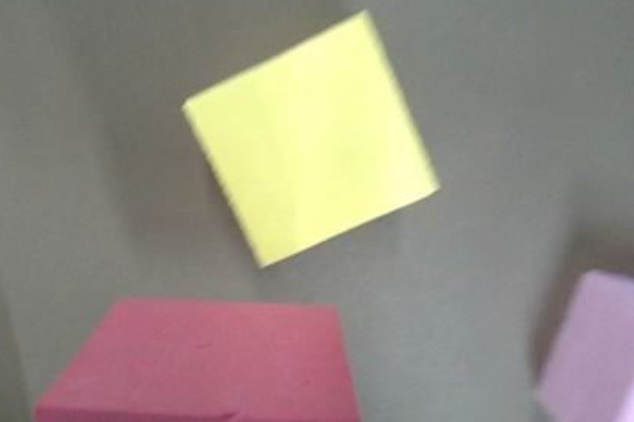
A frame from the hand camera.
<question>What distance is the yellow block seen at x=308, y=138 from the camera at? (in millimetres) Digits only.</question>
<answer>190</answer>
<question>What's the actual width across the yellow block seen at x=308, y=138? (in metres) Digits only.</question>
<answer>0.063</answer>
